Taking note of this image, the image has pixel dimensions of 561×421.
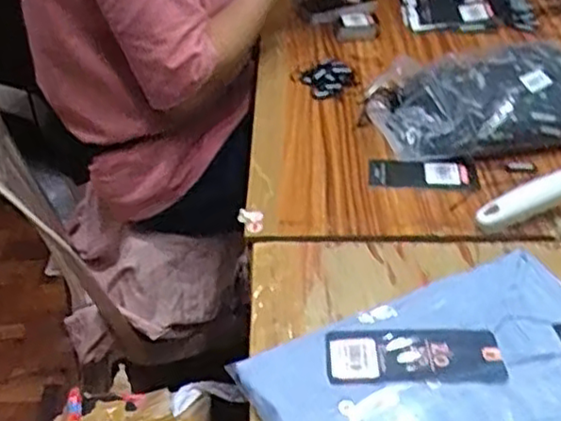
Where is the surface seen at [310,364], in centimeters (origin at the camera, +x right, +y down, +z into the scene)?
(2.1, 10.8, 48.1)

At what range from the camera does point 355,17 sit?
38.46 inches

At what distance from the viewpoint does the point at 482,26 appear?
3.190 ft

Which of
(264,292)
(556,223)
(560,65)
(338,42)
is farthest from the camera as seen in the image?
(338,42)

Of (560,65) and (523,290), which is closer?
(523,290)

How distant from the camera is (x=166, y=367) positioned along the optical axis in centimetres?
117.1

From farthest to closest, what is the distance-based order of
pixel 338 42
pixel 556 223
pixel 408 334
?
1. pixel 338 42
2. pixel 556 223
3. pixel 408 334

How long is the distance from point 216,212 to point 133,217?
0.126m

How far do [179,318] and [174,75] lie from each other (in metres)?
0.422

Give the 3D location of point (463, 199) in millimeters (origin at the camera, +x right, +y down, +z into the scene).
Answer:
(177, -11, 672)

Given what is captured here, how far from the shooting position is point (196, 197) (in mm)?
963

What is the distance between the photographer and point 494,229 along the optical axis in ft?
2.080

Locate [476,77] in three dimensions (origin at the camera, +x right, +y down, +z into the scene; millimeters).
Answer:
(217, -147, 767)

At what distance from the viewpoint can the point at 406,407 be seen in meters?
0.454

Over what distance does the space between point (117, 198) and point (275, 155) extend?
343 millimetres

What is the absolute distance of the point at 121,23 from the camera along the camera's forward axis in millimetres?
728

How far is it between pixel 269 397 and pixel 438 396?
113 millimetres

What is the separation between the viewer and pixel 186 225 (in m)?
0.998

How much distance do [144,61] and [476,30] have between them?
1.565 feet

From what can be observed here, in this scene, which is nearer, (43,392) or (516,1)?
(516,1)

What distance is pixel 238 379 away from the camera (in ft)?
1.595

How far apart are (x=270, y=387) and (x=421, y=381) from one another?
10.3cm

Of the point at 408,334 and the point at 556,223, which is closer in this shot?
the point at 408,334
